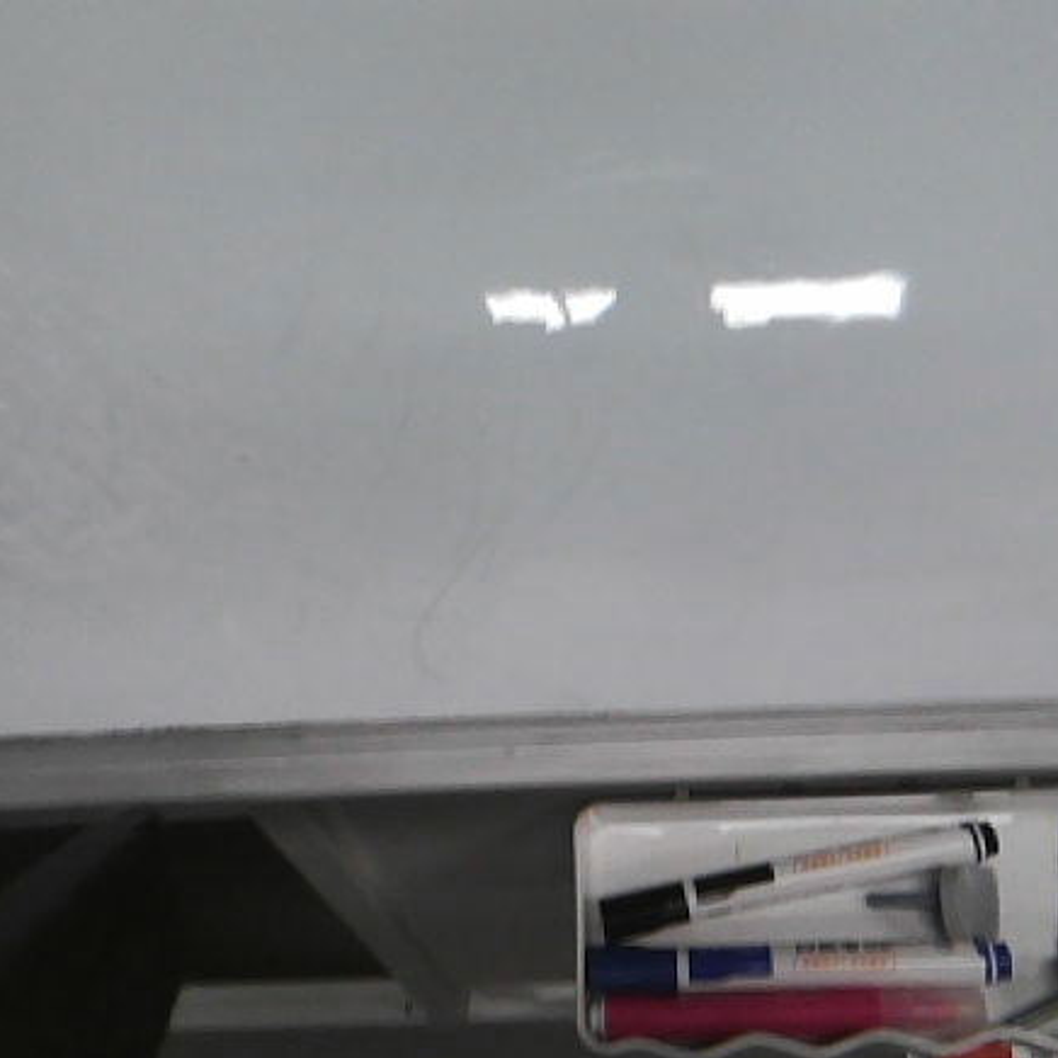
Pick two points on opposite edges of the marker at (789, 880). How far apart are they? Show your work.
Physical size: about 14.2 cm
Edge pixels: (602, 921), (995, 835)
Apparent size = sqrt((995 - 602)^2 + (921 - 835)^2) = 402 px
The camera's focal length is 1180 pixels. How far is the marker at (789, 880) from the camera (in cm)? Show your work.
Distance from the camera = focal length * physical size / apparent size = 1180 * 14.2 / 402 = 41.7 cm
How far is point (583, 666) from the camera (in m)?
0.29
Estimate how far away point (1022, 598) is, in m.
0.28
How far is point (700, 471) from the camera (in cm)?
26.9
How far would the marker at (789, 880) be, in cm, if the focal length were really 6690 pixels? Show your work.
Distance from the camera = focal length * physical size / apparent size = 6690 * 14.2 / 402 = 236.3 cm
